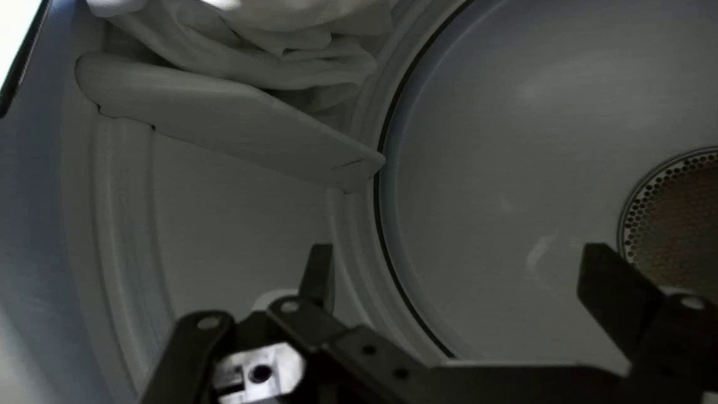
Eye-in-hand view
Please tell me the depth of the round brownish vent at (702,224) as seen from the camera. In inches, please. 20
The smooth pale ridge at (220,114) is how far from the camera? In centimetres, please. 43
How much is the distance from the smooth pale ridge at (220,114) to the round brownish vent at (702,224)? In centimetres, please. 53
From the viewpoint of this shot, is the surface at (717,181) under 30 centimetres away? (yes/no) no
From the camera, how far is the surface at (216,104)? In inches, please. 16
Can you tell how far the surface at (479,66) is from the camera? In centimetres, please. 63
